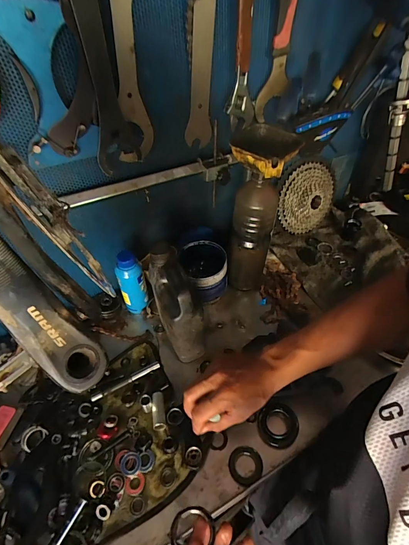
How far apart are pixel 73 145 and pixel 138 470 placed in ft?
1.534

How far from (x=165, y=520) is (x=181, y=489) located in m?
0.039

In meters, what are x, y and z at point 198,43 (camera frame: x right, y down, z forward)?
(-0.009, -0.323, 0.427)

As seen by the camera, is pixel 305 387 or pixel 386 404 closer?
pixel 386 404

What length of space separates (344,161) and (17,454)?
2.951 ft

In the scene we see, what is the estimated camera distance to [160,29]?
39.8 cm

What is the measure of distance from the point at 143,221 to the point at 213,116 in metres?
0.217

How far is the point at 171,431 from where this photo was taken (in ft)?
1.552

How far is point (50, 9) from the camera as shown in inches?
12.84

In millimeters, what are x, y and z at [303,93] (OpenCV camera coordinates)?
(180, -327, 555)

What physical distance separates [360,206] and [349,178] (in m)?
0.088

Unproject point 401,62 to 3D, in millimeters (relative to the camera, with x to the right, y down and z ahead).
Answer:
(359, -382, 550)

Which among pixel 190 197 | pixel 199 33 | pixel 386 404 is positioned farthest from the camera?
pixel 190 197

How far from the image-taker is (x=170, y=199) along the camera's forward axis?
23.49 inches

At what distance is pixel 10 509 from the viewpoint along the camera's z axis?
1.354 feet

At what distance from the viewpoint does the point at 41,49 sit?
0.346 metres

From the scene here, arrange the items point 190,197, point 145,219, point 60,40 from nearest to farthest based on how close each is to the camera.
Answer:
point 60,40 → point 145,219 → point 190,197

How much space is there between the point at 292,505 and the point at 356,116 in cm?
70.2

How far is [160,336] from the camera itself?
610 millimetres

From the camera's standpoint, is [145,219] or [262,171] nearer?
[262,171]

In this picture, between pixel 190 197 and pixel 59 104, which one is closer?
pixel 59 104

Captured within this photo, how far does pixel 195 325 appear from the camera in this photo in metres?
0.477

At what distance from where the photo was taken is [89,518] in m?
0.413
